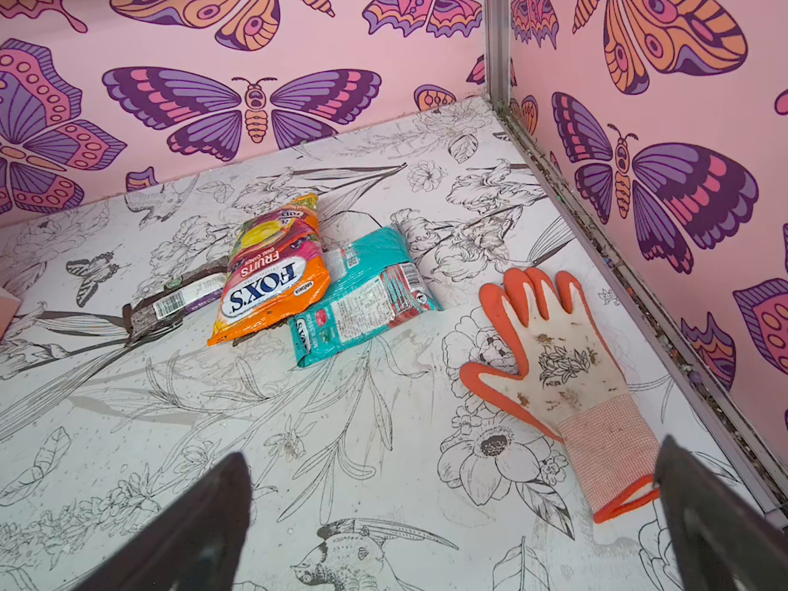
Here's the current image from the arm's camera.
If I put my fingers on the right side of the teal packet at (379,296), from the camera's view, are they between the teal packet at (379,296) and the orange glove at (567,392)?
yes
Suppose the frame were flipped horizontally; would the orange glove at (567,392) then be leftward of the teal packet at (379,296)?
yes
